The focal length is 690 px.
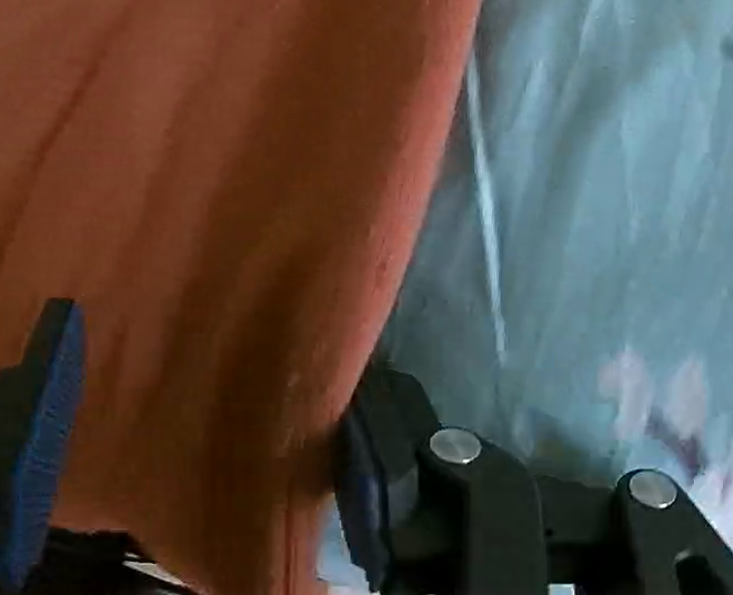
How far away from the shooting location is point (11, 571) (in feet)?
0.21

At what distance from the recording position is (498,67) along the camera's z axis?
13.0 cm

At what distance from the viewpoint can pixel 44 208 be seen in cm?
20.1

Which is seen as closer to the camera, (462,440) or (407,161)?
(462,440)

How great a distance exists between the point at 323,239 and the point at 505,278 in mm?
35

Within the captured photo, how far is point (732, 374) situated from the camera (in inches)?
3.97

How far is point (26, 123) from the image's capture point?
0.23 meters

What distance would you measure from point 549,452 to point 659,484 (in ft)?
0.10

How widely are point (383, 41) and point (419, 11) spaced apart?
1.0cm

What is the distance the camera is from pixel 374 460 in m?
0.09

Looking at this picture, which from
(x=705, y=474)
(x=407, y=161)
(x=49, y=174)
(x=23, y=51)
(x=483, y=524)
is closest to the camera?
(x=483, y=524)

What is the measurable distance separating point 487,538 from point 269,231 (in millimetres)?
88

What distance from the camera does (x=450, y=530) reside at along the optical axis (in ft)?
0.27

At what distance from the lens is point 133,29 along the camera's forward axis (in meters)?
0.21

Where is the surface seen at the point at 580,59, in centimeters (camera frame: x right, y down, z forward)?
(4.3, -4.2, 12.2)

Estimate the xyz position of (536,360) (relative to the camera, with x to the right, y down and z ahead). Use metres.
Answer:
(0.030, 0.012, 0.119)

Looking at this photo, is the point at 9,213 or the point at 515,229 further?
the point at 9,213

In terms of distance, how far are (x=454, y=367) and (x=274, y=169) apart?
60 mm

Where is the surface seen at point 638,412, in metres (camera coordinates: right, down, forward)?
(0.046, 0.021, 0.108)

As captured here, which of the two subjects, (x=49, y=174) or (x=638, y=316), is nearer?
(x=638, y=316)

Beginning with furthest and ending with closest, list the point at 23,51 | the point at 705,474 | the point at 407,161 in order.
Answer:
the point at 23,51
the point at 407,161
the point at 705,474

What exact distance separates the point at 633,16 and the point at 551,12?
17 mm

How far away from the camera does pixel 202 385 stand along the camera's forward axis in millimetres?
141
